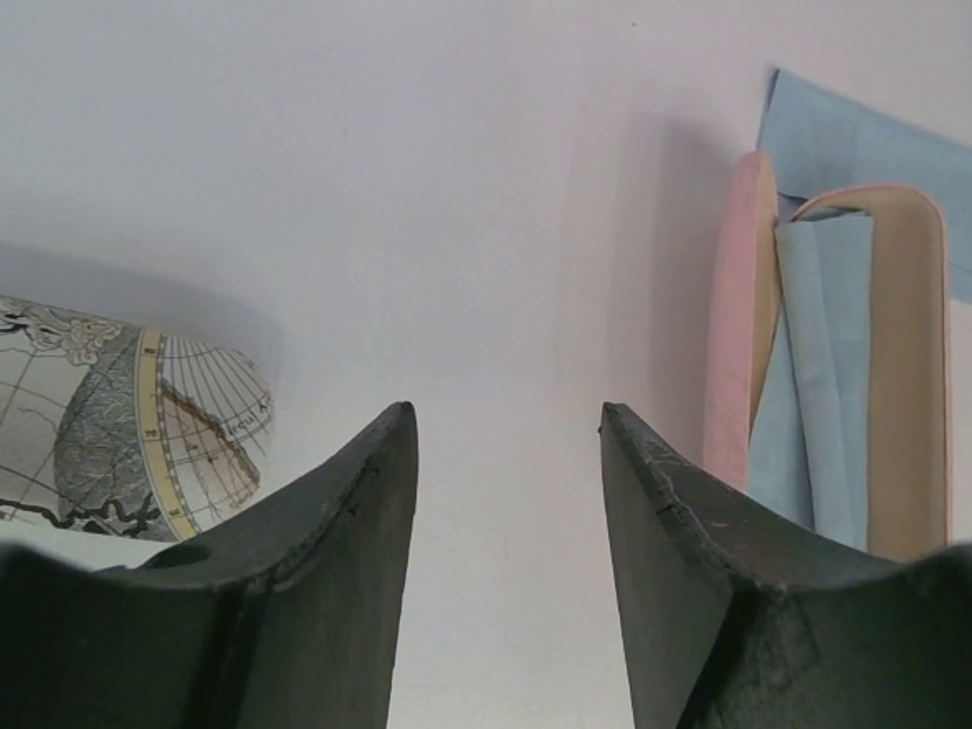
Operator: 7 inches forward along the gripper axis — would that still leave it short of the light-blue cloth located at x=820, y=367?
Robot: no
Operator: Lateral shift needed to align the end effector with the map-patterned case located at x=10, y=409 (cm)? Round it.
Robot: 13 centimeters to the left
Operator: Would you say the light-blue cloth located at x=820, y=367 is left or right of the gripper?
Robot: right
